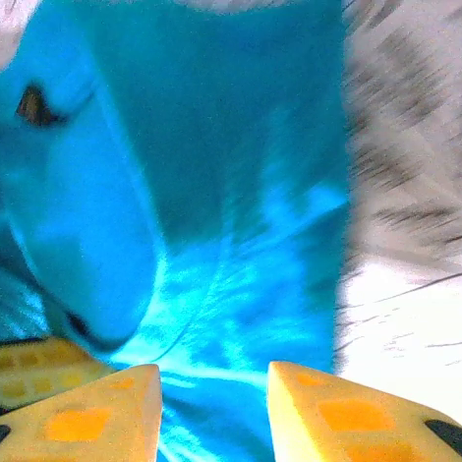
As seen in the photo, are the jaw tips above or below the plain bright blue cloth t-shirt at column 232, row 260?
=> below
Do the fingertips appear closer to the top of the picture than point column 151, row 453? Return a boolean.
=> true
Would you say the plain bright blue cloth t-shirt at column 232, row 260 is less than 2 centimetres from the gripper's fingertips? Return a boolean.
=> false
